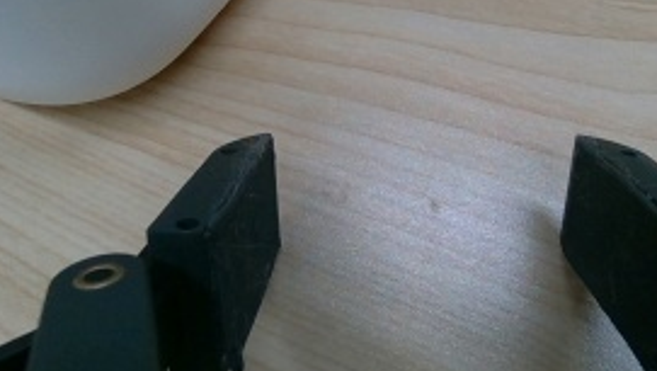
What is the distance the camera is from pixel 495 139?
115mm

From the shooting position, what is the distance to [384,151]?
116 millimetres

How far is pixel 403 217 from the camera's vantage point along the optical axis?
0.358 ft

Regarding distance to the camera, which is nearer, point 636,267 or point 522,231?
point 636,267

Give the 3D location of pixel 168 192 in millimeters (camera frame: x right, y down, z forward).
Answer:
(-34, 1, 116)

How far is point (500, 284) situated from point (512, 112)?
4.1 cm

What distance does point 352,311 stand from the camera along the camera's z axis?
0.102 metres

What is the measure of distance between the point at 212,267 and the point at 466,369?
5.3cm

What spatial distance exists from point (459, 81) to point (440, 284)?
0.050m

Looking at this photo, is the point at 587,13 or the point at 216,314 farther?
the point at 587,13

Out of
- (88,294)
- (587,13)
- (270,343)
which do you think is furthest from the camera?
(587,13)

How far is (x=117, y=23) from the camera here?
0.344ft

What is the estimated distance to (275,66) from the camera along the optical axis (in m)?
0.129

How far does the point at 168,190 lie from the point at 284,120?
29mm

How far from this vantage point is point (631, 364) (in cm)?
9.2

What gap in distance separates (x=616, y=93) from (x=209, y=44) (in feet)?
0.328

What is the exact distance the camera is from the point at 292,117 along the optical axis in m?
0.122

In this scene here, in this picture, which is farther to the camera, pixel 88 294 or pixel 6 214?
pixel 6 214

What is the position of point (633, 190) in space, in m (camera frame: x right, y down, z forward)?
(0.042, 0.001, 0.069)

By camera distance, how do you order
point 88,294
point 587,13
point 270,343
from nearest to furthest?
point 88,294 < point 270,343 < point 587,13

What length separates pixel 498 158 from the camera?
11.3 centimetres

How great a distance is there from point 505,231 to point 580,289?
0.018 m

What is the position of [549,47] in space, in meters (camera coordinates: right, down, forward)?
(0.055, -0.035, 0.125)
